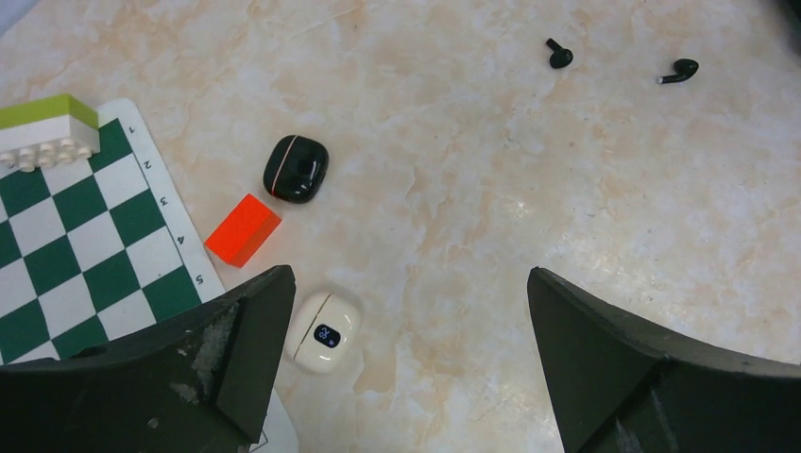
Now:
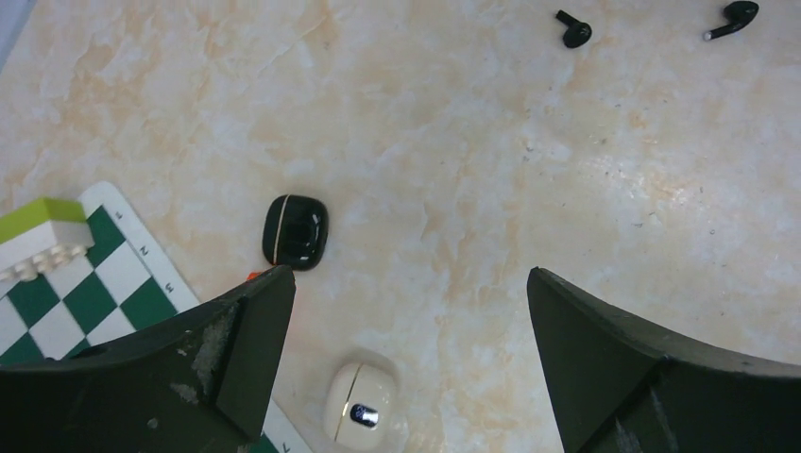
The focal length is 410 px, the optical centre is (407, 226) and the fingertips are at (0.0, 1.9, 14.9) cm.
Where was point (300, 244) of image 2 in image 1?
[300, 177]
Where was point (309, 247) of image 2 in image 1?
[306, 184]
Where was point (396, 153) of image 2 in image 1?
[397, 122]
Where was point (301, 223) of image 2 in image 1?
[306, 159]
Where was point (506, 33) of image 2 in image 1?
[505, 47]
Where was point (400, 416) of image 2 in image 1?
[358, 349]
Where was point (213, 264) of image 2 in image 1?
[211, 187]
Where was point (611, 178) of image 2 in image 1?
[574, 174]
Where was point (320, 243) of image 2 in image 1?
[316, 184]
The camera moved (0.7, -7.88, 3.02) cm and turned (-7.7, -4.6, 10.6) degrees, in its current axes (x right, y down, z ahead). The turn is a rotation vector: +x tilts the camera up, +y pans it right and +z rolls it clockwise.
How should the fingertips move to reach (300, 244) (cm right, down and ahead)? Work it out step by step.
In image 1: (300, 177)
Lens distortion: small
Without the rotation = (300, 177) rotated by (7.7, 4.6, -10.6) degrees = (320, 139)
Shift in y = 139 - 244 = -105 px
Pixels from centre = 139 - 226 = -87 px
Depth = (focal length · move down - pixels from centre · move ahead) / shift = (410 · (-7.88) - (-87) · 3.02) / (-105) = (-3230.8 - (-262.74)) / (-105) = -2968.06 / (-105) = 28.3 cm
Right of the camera = (x - centre x) · depth / focal length = (300 - 407) · 28.3 / 410 = -7.4 cm
Down from the camera = (y - centre y) · depth / focal length = (244 - 226) · 28.3 / 410 = 1.2 cm
From the fingertips = (right, down, depth) - fingertips = (-7.4, 1.2, 28.3) - (0.0, 1.9, 14.9) = (-7.4, -0.7, 13.4) cm
Is that point where the fingertips would close? no
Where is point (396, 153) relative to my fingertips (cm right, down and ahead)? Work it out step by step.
In image 1: (397, 122)
Lens distortion: small
Without the rotation = (397, 122) rotated by (7.7, 4.6, -10.6) degrees = (405, 62)
Shift in y = 62 - 153 = -91 px
Pixels from centre = 62 - 226 = -164 px
Depth = (focal length · move down - pixels from centre · move ahead) / shift = (410 · (-7.88) - (-164) · 3.02) / (-91) = (-3230.8 - (-495.28)) / (-91) = -2735.52 / (-91) = 30.1 cm
Right of the camera = (x - centre x) · depth / focal length = (396 - 407) · 30.1 / 410 = -0.8 cm
Down from the camera = (y - centre y) · depth / focal length = (153 - 226) · 30.1 / 410 = -5.4 cm
From the fingertips = (right, down, depth) - fingertips = (-0.8, -5.4, 30.1) - (0.0, 1.9, 14.9) = (-0.8, -7.3, 15.2) cm
Is that point where the fingertips would close? no
